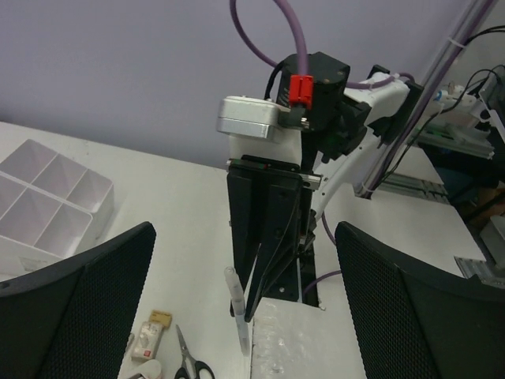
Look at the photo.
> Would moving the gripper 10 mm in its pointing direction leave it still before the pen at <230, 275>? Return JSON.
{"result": true}
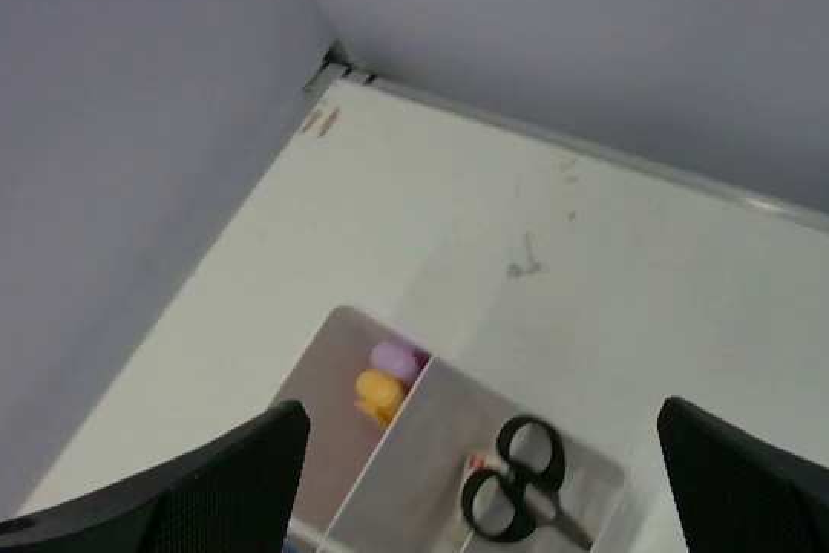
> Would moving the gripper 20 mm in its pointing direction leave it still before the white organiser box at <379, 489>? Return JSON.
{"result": true}
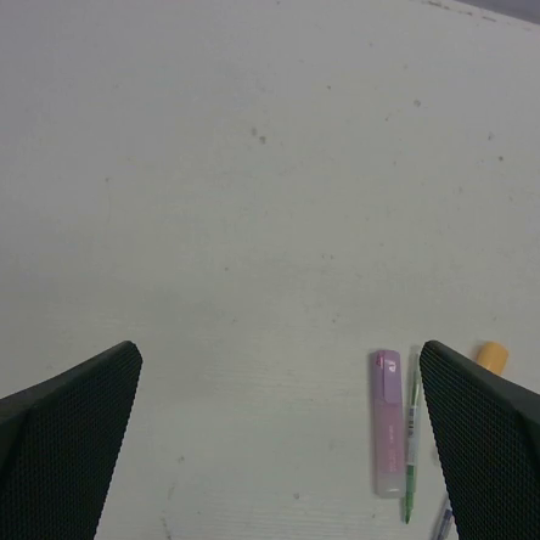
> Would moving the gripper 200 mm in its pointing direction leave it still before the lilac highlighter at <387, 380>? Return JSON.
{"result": false}
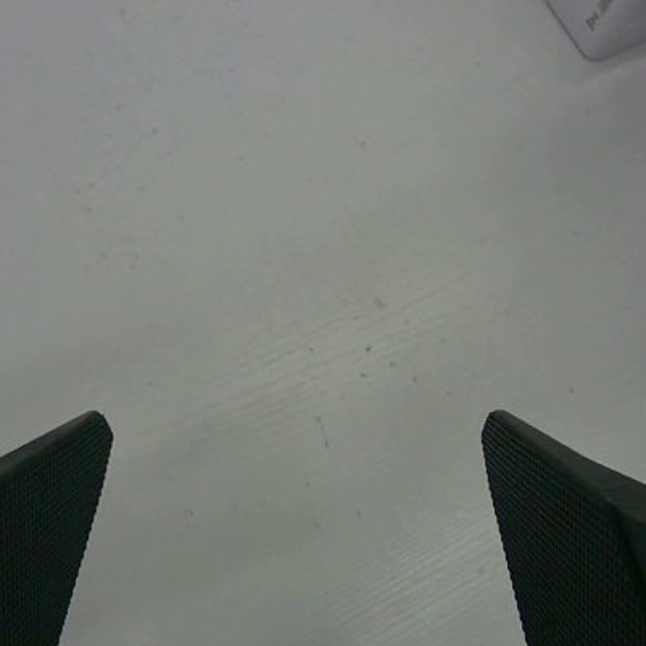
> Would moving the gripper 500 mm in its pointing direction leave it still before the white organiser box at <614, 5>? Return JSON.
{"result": false}
